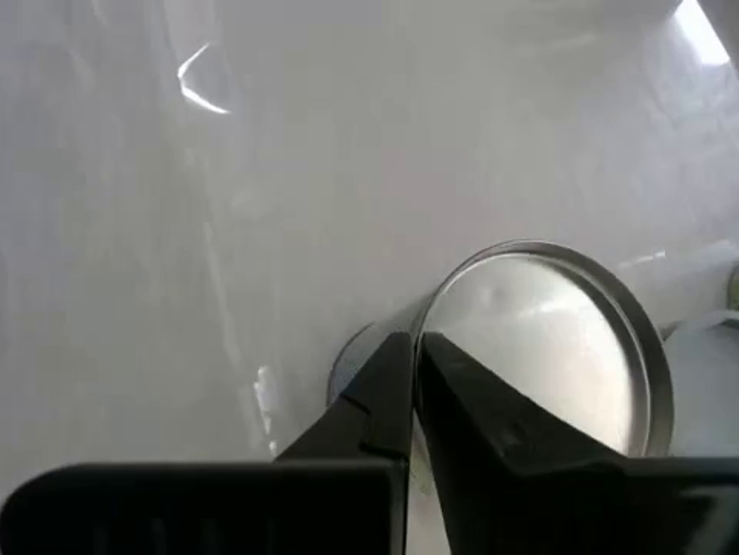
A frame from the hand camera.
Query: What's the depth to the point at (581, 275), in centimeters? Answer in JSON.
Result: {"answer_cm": 13.2}
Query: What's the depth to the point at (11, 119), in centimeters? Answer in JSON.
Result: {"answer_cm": 22.8}
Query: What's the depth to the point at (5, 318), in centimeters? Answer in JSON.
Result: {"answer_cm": 20.6}
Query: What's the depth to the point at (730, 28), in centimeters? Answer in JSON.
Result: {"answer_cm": 27.8}
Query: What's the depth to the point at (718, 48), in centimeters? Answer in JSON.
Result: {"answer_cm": 27.4}
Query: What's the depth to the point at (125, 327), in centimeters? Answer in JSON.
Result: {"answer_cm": 20.9}
